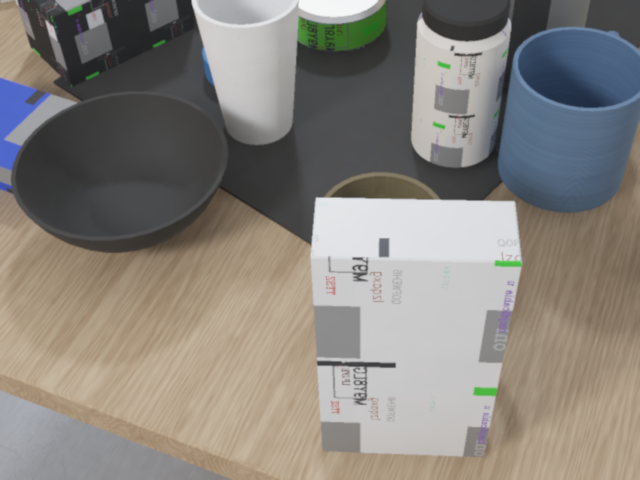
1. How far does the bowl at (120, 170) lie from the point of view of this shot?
0.677m
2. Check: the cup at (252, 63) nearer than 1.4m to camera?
yes
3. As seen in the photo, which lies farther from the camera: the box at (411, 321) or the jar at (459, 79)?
the jar
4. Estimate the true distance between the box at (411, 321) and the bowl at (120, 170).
0.319m
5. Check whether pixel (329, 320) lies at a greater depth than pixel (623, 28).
no
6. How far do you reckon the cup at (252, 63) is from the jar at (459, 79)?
0.139m
